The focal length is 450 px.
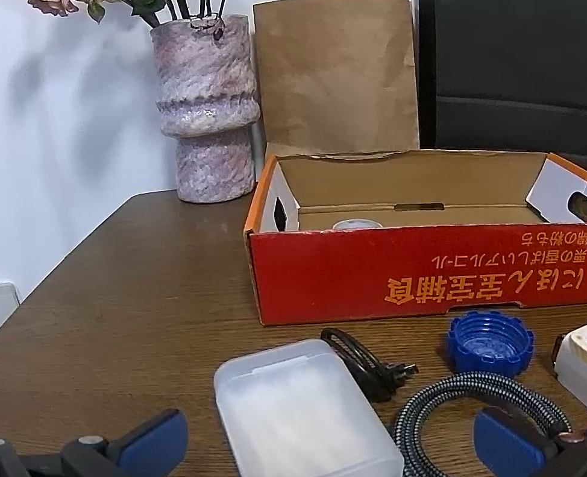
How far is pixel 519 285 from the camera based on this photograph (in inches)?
11.51

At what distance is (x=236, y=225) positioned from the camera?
50.6 centimetres

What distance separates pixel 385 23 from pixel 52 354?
52.5cm

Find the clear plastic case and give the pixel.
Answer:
[305, 430]

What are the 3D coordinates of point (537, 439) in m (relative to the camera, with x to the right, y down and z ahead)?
(0.062, 0.050, 0.094)

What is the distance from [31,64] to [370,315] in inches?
27.57

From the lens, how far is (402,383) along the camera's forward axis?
22.2 centimetres

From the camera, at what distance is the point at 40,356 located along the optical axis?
302mm

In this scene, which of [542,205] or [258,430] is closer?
[258,430]

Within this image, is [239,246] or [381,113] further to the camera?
[381,113]

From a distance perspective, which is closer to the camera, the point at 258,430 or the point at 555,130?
the point at 258,430

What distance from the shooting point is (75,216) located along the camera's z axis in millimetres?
737

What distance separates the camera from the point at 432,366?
0.256 metres

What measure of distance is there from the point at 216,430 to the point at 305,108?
0.453 metres

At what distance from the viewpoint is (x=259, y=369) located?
206 mm

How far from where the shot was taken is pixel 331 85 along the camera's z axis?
0.561 m

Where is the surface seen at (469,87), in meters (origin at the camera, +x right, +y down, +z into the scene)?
(0.209, -0.191, 0.501)

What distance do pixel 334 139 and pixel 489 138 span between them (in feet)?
0.653
